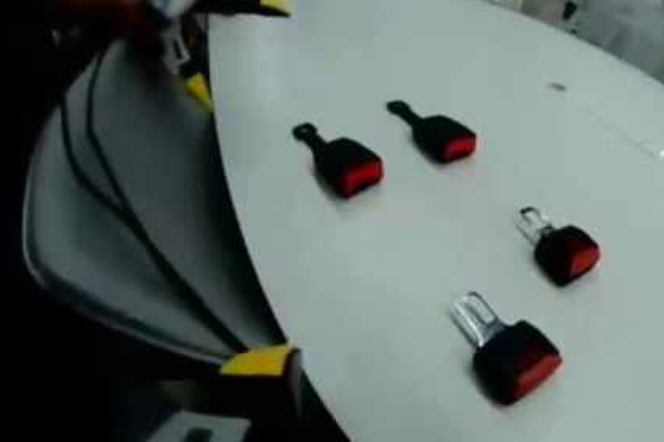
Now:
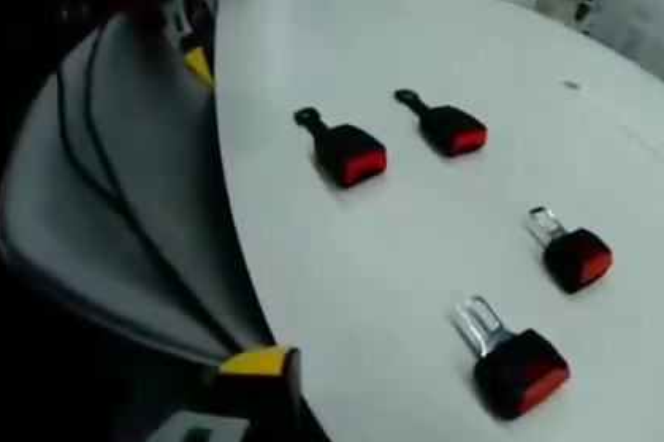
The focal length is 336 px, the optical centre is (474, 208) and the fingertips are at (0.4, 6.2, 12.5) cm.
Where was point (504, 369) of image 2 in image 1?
[500, 358]
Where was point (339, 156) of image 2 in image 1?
[338, 168]
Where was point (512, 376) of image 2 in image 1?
[509, 366]
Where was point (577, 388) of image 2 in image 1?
[570, 375]
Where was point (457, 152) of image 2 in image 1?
[449, 159]
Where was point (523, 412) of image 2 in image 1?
[520, 398]
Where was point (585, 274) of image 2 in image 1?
[574, 268]
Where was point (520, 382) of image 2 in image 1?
[515, 369]
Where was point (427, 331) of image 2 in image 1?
[426, 328]
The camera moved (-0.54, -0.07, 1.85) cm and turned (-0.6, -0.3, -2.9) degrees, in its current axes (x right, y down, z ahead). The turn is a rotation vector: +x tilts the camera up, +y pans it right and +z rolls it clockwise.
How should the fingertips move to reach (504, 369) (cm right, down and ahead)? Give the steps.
Match in image 1: (500, 358)
Lens distortion: too large to triangulate
Depth by eye ≈ 18.9 cm
Right of the camera ≈ 1.9 cm
Down from the camera ≈ 9.9 cm
From the fingertips = (right, down, depth) - fingertips = (1.9, 9.9, 18.9) - (0.4, 6.2, 12.5) = (1.5, 3.7, 6.4) cm
Between the fingers? no
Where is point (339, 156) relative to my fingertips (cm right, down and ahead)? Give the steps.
Match in image 1: (338, 168)
Lens distortion: small
With the camera's turn undone = (338, 168) rotated by (0.6, 0.3, 2.9) degrees = (342, 158)
Shift in x = 342 - 339 = 3 px, too small to triangulate
Depth by eye ≈ 28.1 cm
Right of the camera ≈ -12.0 cm
Down from the camera ≈ -4.7 cm
From the fingertips = (right, down, depth) - fingertips = (-12.0, -4.7, 28.1) - (0.4, 6.2, 12.5) = (-12.4, -10.9, 15.6) cm
Between the fingers? no
